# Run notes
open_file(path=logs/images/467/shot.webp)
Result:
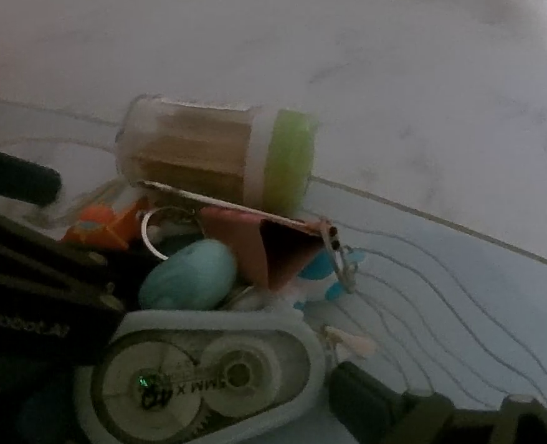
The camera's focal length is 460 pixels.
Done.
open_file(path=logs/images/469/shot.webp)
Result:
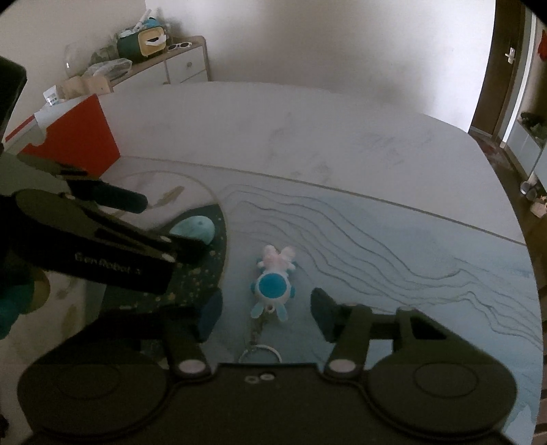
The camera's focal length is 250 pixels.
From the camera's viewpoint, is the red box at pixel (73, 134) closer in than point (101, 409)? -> nope
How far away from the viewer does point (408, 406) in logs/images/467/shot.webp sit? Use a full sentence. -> Point (408, 406) in logs/images/467/shot.webp has a depth from the camera of 0.095 m.
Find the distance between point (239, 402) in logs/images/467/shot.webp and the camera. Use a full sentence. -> From where the picture was taken, point (239, 402) in logs/images/467/shot.webp is about 0.125 m away.
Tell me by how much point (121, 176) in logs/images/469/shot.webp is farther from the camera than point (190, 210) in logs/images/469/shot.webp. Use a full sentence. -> The camera's distance to point (121, 176) in logs/images/469/shot.webp is greater than its distance to point (190, 210) in logs/images/469/shot.webp by 0.052 m.
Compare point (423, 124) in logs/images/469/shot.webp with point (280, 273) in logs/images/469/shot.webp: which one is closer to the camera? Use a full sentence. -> Between point (423, 124) in logs/images/469/shot.webp and point (280, 273) in logs/images/469/shot.webp, the one that comes first in depth is point (280, 273) in logs/images/469/shot.webp.
